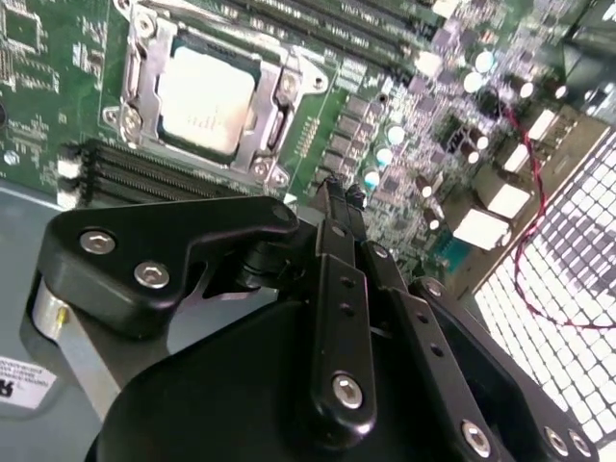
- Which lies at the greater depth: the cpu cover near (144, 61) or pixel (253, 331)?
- The cpu cover near (144, 61) is further away.
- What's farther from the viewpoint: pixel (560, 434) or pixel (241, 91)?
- That would be pixel (241, 91).
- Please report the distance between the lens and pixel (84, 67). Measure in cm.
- Roughly 18.6 centimetres.
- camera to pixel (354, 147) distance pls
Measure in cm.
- Maybe 20.0 centimetres.
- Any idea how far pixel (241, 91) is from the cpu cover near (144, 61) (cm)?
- That's roughly 4.7 centimetres.
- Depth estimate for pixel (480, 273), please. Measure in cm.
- I'd say 20.2 centimetres.
